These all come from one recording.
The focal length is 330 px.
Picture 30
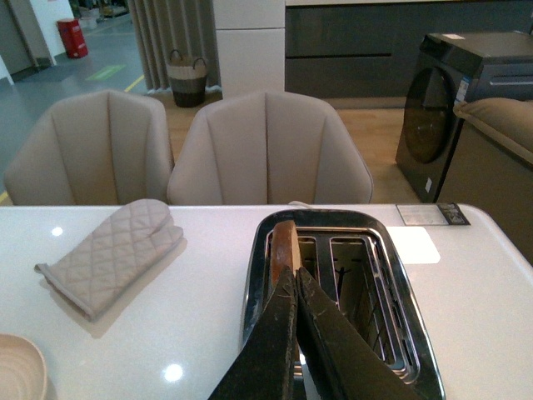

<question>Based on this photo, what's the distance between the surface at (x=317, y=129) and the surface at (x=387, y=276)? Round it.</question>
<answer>About 0.58 m.</answer>
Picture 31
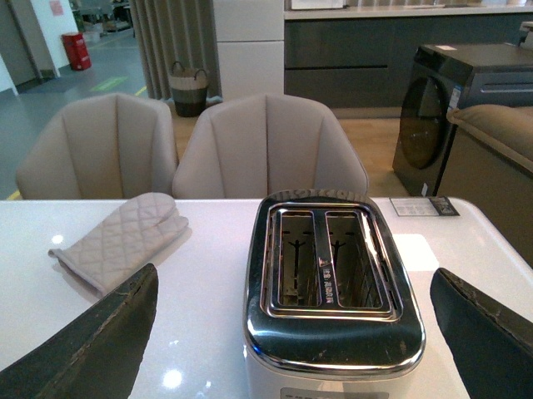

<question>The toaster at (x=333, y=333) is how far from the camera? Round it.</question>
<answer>About 0.25 m.</answer>
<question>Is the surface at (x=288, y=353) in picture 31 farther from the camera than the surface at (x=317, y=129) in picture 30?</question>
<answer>No.</answer>
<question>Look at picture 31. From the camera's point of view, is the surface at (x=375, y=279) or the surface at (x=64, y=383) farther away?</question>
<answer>The surface at (x=375, y=279).</answer>
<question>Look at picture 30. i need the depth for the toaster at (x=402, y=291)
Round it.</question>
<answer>About 0.30 m.</answer>
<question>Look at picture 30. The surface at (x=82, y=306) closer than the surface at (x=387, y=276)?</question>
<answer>No.</answer>
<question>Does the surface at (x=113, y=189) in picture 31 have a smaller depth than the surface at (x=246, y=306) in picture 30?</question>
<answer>No.</answer>
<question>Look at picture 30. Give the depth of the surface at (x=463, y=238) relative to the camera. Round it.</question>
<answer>About 0.63 m.</answer>
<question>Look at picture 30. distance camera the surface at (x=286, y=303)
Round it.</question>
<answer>About 0.08 m.</answer>
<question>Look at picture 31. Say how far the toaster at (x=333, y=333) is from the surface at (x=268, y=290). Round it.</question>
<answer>About 0.07 m.</answer>
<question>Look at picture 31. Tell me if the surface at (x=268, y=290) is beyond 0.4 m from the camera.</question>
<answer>No.</answer>
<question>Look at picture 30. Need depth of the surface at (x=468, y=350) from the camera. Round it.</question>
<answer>About 0.45 m.</answer>
